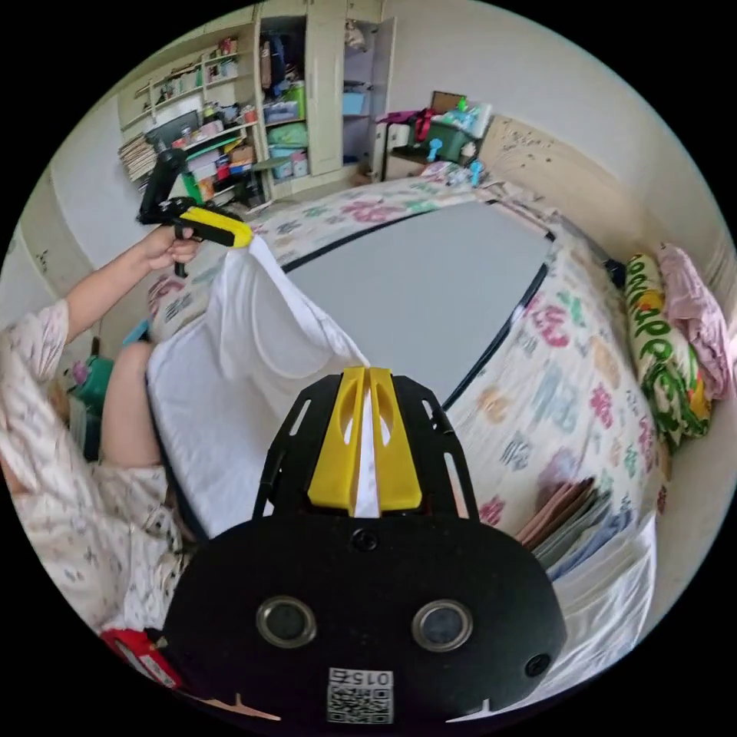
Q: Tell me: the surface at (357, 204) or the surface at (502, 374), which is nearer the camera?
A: the surface at (502, 374)
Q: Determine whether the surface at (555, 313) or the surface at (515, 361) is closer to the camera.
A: the surface at (515, 361)
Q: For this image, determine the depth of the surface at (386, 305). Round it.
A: 47cm
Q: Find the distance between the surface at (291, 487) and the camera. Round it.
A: 6cm
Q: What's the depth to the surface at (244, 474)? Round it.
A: 31cm
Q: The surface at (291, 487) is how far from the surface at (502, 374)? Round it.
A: 48cm
